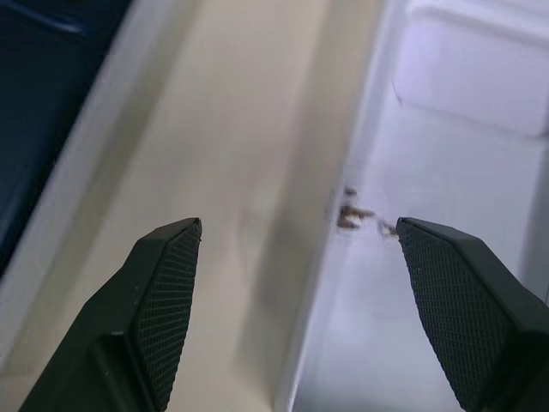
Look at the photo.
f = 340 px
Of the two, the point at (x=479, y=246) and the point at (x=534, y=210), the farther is the point at (x=534, y=210).
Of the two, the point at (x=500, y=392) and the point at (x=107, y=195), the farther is the point at (x=107, y=195).
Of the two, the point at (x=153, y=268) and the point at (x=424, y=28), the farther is the point at (x=424, y=28).
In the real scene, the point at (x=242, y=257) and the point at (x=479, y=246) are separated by 8.1 centimeters, point to point.
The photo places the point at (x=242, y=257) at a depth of 13.1 centimeters.
